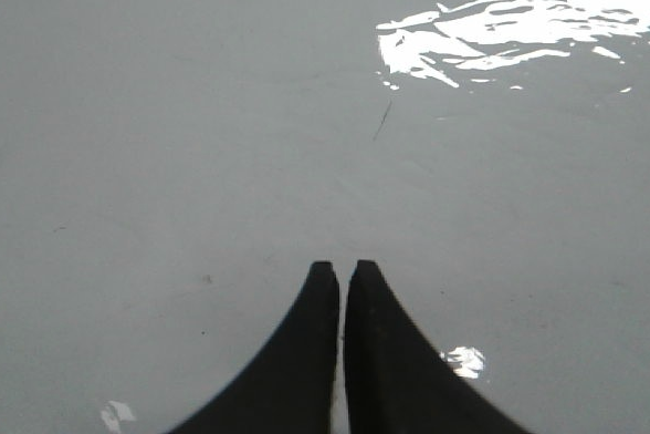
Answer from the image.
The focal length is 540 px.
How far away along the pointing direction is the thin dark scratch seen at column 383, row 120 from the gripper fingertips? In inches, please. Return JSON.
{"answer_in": 3.6}
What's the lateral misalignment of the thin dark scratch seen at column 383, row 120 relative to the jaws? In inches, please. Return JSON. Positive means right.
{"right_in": 0.6}
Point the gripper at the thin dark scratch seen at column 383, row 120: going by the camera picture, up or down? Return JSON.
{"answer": "up"}
